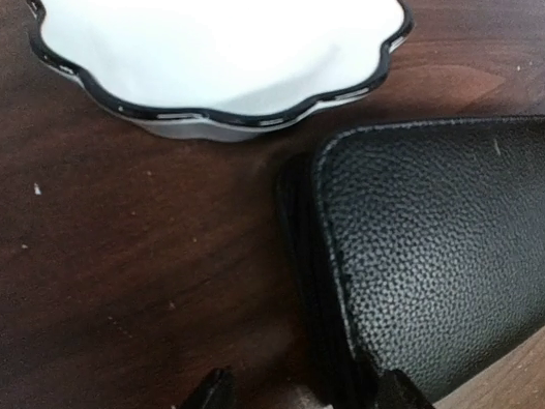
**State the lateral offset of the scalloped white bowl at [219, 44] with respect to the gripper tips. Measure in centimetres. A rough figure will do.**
My estimate is 4 centimetres to the left.

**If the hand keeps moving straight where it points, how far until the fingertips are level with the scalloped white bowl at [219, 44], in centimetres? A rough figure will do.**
About 8 centimetres.

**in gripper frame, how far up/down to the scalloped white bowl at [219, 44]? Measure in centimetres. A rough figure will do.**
Shift 9 centimetres up.

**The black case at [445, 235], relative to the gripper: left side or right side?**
For the black case at [445, 235], it's right.

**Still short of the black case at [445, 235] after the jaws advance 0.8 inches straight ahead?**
yes

